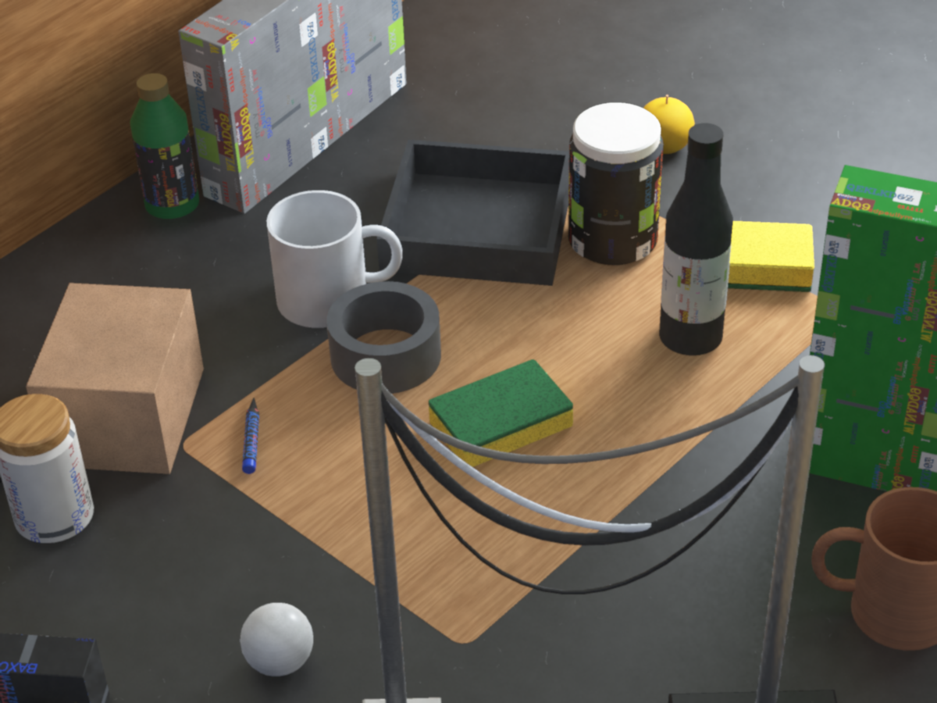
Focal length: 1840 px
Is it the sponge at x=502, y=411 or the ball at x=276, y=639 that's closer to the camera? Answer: the ball
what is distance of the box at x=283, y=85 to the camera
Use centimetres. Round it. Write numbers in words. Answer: one hundred eighty-six centimetres
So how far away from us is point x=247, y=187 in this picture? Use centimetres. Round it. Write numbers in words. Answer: one hundred eighty-seven centimetres
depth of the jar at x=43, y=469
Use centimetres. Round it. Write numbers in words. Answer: one hundred forty-nine centimetres
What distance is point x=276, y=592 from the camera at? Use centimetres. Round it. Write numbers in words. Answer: one hundred fifty-one centimetres
